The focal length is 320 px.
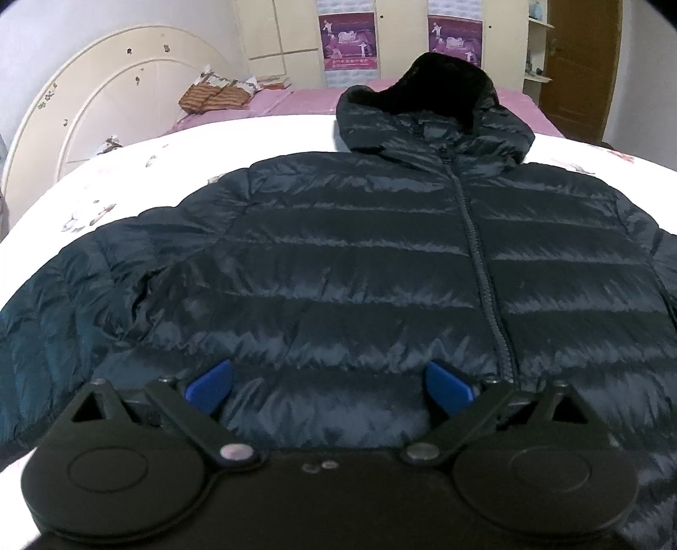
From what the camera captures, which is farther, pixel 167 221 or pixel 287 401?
pixel 167 221

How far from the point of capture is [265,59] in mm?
1865

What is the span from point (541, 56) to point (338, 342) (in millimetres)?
3038

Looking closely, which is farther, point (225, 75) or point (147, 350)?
point (225, 75)

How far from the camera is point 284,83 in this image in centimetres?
192.4

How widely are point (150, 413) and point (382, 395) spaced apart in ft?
0.330

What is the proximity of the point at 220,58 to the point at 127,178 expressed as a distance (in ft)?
5.647

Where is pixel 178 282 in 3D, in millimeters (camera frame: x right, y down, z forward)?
(-103, -2, 197)

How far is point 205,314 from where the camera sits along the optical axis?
18.0 cm

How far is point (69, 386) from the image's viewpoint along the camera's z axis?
0.533 ft

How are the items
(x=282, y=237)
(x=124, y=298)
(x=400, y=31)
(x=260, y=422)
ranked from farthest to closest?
(x=400, y=31), (x=282, y=237), (x=124, y=298), (x=260, y=422)

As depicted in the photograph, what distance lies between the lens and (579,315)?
6.32 inches

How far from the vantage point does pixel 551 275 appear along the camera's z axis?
0.188 metres

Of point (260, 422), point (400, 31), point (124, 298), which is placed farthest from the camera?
point (400, 31)

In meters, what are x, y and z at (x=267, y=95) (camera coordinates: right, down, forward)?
(-0.363, -1.089, 1.552)

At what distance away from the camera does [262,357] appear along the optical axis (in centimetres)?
16.0

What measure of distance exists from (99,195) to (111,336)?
371mm

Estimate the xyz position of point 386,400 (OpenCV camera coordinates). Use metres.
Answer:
(0.026, 0.053, 0.139)

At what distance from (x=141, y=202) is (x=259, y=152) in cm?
17.5

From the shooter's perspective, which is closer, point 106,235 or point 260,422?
point 260,422

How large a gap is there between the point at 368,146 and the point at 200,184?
0.695 ft

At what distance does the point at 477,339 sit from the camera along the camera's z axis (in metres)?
0.158

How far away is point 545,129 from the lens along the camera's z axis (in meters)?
1.002
